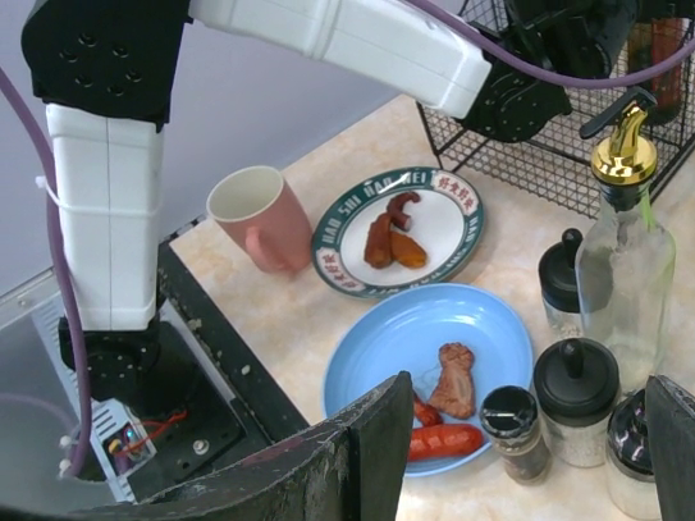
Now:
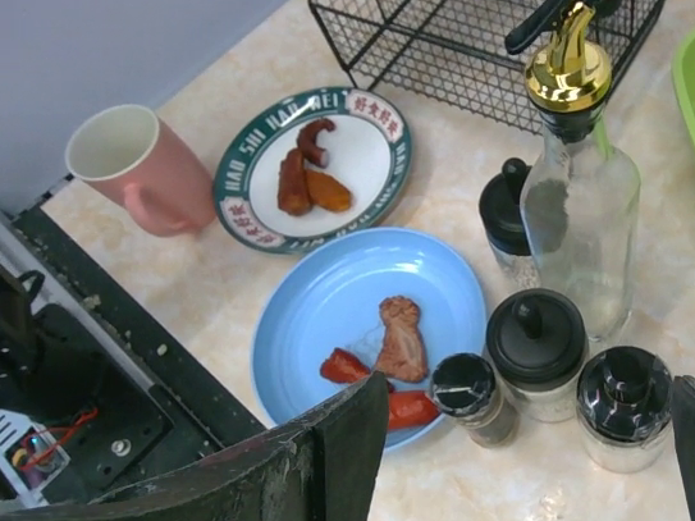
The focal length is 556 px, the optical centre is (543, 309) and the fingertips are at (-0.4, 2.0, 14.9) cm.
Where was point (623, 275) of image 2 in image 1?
[657, 344]
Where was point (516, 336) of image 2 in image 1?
[559, 373]
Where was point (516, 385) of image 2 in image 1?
[554, 419]
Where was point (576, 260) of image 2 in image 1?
[617, 323]
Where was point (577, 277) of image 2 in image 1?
[617, 340]
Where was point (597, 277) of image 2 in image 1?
[633, 341]
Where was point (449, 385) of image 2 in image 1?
[497, 411]
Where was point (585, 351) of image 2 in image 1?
[618, 395]
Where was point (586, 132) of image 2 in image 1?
[634, 203]
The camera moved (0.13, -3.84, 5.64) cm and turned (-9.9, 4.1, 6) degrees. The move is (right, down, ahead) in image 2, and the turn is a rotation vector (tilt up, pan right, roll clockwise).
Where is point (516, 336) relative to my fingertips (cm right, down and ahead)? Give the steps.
Same point in image 1: (559, 373)
Lens distortion: small
With the camera's turn undone = (559, 373) rotated by (9.9, -4.1, -6) degrees = (521, 277)
Parallax in y = 277 - 336 = -59 px
Pixels from centre = 277 - 309 = -32 px
Depth = (focal length * move down - pixels from centre * move ahead) / parallax = (556 * (-3.84) - (-32) * 5.64) / (-59) = (-2135.04 - (-180.48)) / (-59) = -1954.56 / (-59) = 33.1 cm
Right of the camera = (x - centre x) * depth / focal length = (516 - 543) * 33.1 / 556 = -1.6 cm
Down from the camera = (y - centre y) * depth / focal length = (336 - 309) * 33.1 / 556 = 1.6 cm
From the fingertips = (right, down, depth) - fingertips = (-1.6, 1.6, 33.1) - (-0.4, 2.0, 14.9) = (-1.2, -0.4, 18.2) cm
Between the fingers? no
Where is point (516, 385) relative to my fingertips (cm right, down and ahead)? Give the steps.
Same point in image 1: (554, 419)
Lens distortion: small
With the camera's turn undone = (554, 419) rotated by (9.9, -4.1, -6) degrees = (521, 322)
Parallax in y = 322 - 385 = -63 px
Pixels from centre = 322 - 309 = 13 px
Depth = (focal length * move down - pixels from centre * move ahead) / parallax = (556 * (-3.84) - 13 * 5.64) / (-63) = (-2135.04 - 73.32) / (-63) = -2208.36 / (-63) = 35.1 cm
Right of the camera = (x - centre x) * depth / focal length = (516 - 543) * 35.1 / 556 = -1.7 cm
Down from the camera = (y - centre y) * depth / focal length = (385 - 309) * 35.1 / 556 = 4.8 cm
From the fingertips = (right, down, depth) - fingertips = (-1.7, 4.8, 35.1) - (-0.4, 2.0, 14.9) = (-1.3, 2.8, 20.2) cm
Between the fingers? no
